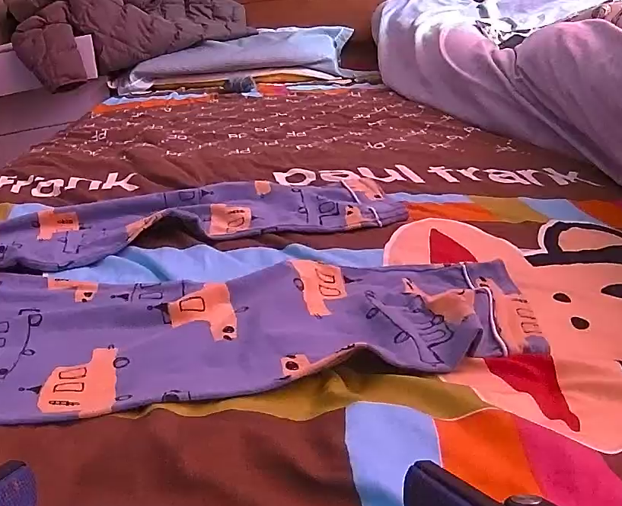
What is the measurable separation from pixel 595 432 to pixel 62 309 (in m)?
0.351

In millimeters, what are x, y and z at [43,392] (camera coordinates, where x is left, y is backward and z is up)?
(146, -282, -75)

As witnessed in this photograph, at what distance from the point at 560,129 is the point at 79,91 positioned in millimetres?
1294

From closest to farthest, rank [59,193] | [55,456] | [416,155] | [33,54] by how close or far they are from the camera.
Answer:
[55,456] → [59,193] → [416,155] → [33,54]

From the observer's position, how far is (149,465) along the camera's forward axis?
0.224 m

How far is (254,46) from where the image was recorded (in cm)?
165.3

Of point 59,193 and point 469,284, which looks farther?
point 59,193

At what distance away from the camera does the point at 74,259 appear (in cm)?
46.1

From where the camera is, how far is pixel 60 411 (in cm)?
26.5

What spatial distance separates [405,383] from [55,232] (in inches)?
15.39

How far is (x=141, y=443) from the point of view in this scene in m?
0.237

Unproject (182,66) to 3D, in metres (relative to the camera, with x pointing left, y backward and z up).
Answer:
(0.354, -1.569, 0.549)

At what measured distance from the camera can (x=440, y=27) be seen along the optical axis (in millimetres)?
1242

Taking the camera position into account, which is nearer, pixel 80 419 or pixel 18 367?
pixel 80 419

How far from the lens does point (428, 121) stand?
1011 millimetres

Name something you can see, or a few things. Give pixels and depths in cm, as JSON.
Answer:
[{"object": "striped cartoon blanket", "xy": [594, 353], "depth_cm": 33.8}]

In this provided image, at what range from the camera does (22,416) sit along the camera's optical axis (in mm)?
256

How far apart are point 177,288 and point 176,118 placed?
0.843 m
